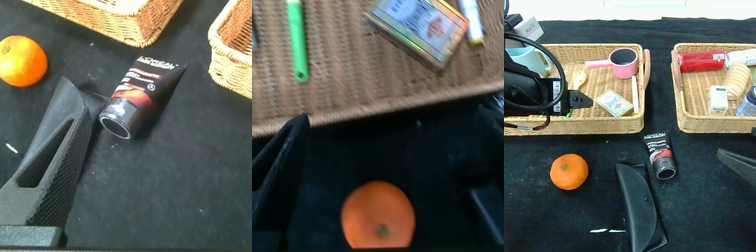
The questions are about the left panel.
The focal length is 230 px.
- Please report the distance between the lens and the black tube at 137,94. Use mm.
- Estimated at 270 mm.
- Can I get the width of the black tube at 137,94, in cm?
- Close to 6.3 cm.
